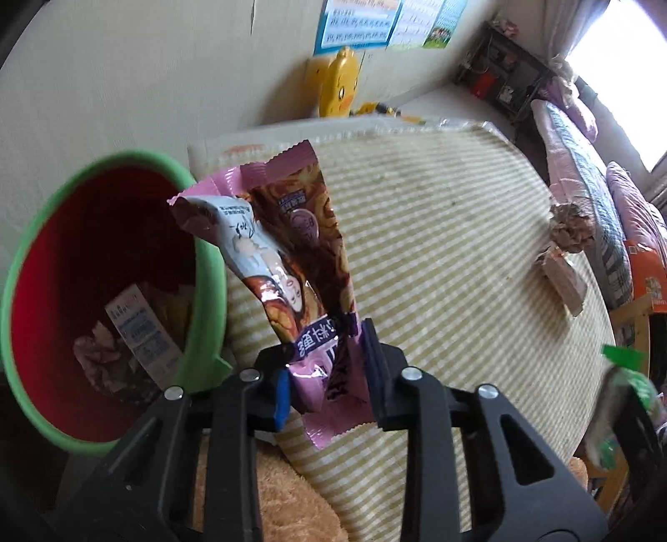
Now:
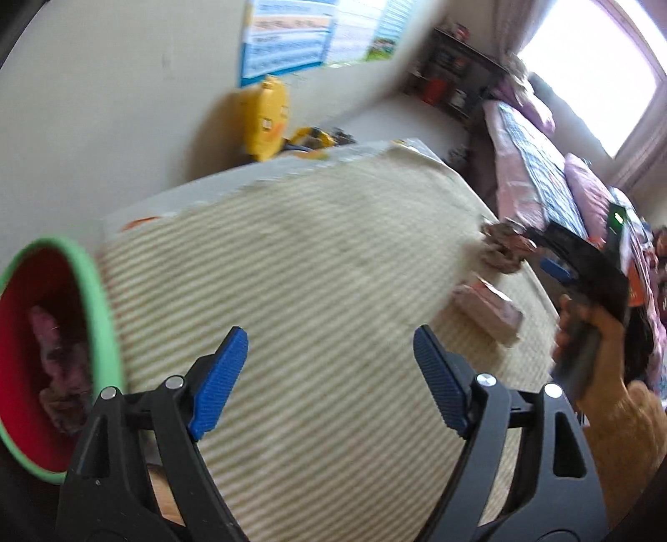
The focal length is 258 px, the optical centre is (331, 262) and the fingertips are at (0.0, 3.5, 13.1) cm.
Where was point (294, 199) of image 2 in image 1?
[406, 152]
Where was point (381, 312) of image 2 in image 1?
[487, 263]
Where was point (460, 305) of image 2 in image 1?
[543, 268]
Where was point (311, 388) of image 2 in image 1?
[438, 326]
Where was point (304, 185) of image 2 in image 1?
[411, 142]
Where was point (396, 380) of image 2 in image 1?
[501, 328]
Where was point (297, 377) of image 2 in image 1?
[427, 314]
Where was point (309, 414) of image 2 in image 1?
[437, 353]
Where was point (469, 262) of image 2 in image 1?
[542, 236]
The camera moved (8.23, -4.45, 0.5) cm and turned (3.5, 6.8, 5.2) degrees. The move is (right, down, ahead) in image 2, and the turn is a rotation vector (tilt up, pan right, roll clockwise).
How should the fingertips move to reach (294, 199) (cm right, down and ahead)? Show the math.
Same point in image 1: (406, 152)
Lens distortion: too large to triangulate
Depth ≈ 27.4 cm
Right of the camera ≈ -4.1 cm
Down from the camera ≈ -6.8 cm
Offset = (right, down, depth) - fingertips = (-4.1, -6.8, 27.4) - (0.0, 3.5, 13.1) = (-4.1, -10.3, 14.3) cm
Would the fingertips close on that exact spot? no
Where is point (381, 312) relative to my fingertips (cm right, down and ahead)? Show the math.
Same point in image 1: (487, 263)
Lens distortion: too large to triangulate
Depth ≈ 23.4 cm
Right of the camera ≈ 4.6 cm
Down from the camera ≈ 4.7 cm
Offset = (right, down, depth) - fingertips = (4.6, 4.7, 23.4) - (0.0, 3.5, 13.1) = (4.6, 1.2, 10.3) cm
Would the fingertips close on that exact spot? no
